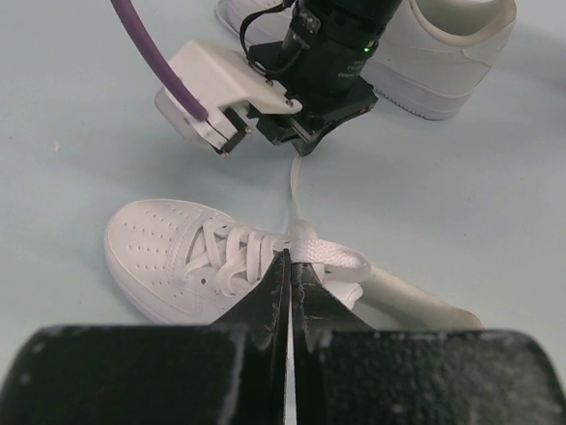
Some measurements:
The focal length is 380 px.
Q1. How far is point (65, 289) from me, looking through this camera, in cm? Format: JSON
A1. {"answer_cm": 31.6}

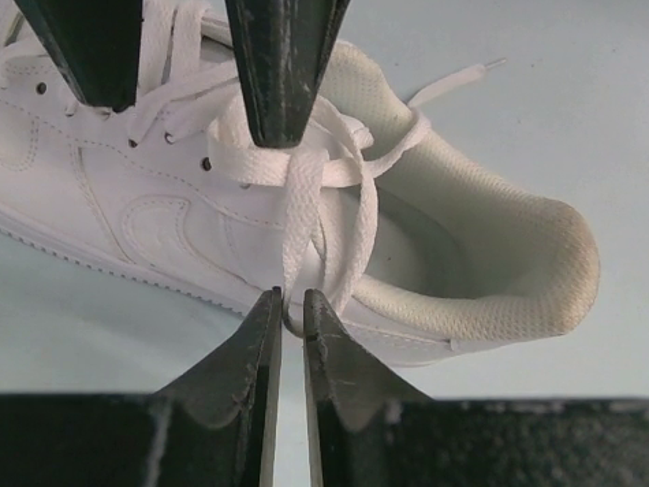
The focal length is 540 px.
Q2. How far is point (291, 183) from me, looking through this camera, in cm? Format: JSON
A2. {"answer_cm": 13.3}

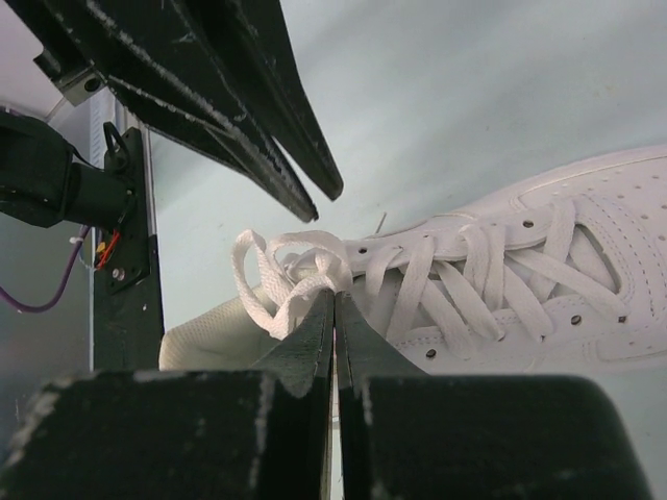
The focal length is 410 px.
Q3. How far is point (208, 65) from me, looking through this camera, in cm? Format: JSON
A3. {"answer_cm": 10.9}

